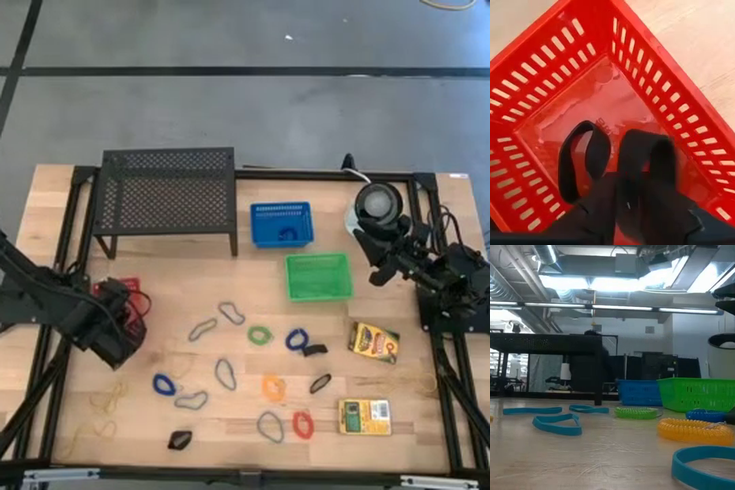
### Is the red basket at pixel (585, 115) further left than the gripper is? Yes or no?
yes

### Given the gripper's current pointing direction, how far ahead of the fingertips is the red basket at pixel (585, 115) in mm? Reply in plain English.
Along the tool axis, the red basket at pixel (585, 115) sits beyond the tool tip by 71 millimeters.

